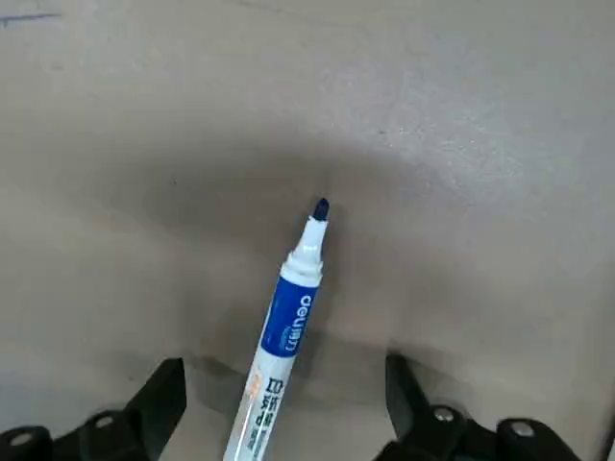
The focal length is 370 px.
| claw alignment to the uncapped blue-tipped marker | 2 mm to the right, then 30 mm up |
